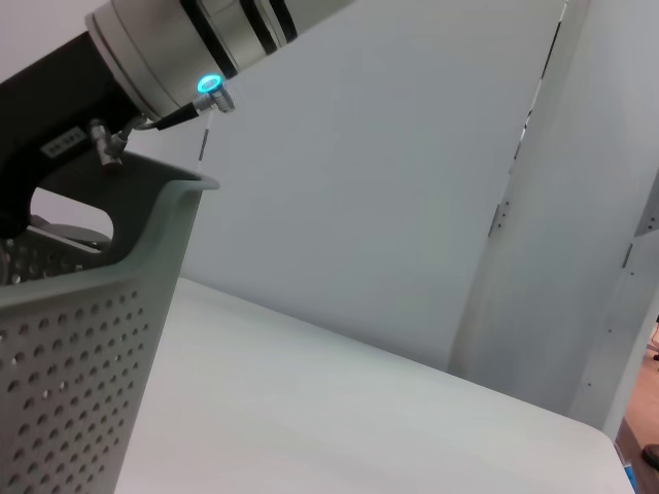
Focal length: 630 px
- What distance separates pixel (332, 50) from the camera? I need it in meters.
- 0.797 meters
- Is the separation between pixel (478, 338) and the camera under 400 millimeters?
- no
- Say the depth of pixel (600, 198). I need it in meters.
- 0.796 meters
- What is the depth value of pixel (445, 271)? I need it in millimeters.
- 797 millimeters
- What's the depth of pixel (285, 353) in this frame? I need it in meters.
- 0.677 meters
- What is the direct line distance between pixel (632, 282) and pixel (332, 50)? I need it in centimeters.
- 113.1 centimeters
